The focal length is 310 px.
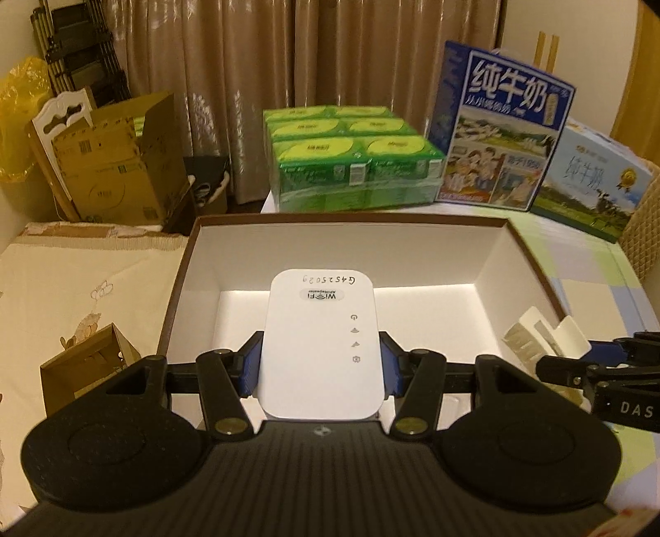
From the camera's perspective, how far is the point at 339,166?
16.07 inches

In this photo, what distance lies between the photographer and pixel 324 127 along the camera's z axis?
48.2cm

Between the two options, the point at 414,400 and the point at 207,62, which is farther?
the point at 207,62

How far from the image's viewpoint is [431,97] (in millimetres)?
1193

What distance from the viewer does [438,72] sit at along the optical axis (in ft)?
3.593

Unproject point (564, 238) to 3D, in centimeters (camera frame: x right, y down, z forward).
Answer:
(48.0, -4.4, 46.8)

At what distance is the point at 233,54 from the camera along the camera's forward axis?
1115mm

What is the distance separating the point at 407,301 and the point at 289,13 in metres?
1.245

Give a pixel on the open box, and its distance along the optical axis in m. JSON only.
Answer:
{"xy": [532, 264], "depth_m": 0.264}

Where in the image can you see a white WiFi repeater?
[320,343]

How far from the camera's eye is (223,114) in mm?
1370

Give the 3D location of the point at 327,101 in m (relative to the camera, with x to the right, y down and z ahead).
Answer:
(0.021, -0.714, 1.244)

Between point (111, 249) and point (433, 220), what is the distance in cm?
90.9

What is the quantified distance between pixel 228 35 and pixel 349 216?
4.215ft

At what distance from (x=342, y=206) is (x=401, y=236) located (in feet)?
0.514

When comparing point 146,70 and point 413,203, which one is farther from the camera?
point 146,70

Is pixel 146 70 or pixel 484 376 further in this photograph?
pixel 146 70

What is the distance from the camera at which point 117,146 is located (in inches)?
28.45

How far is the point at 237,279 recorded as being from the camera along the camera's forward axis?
0.344 meters
